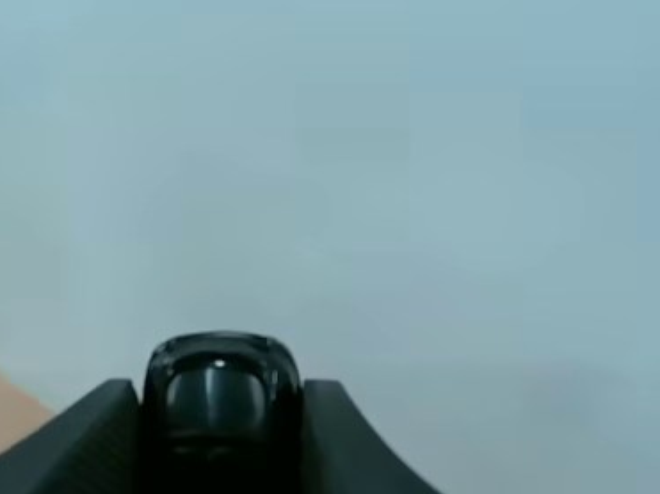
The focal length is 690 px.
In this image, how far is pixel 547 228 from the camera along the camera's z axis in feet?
0.762

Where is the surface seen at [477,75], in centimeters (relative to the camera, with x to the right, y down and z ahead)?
(4.5, -5.2, 20.9)

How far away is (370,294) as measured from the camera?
0.297m

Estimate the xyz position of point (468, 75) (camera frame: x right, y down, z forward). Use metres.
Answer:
(0.042, -0.053, 0.211)

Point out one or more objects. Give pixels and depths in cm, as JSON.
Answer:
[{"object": "small black car", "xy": [219, 390], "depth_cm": 11.0}]

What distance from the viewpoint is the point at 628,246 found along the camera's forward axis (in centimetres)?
22.1

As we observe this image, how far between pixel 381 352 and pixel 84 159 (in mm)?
176

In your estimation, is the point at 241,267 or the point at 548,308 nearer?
the point at 548,308

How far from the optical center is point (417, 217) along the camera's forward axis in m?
0.258

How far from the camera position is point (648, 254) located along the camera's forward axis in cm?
22.0

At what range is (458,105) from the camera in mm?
220

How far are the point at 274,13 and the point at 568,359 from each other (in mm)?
166

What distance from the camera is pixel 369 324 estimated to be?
1.019ft

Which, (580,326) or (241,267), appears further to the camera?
(241,267)

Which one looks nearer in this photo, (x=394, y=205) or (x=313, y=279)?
(x=394, y=205)

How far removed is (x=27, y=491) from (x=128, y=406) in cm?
3.6

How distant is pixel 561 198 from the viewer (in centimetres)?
22.3

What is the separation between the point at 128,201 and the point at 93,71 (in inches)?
2.87
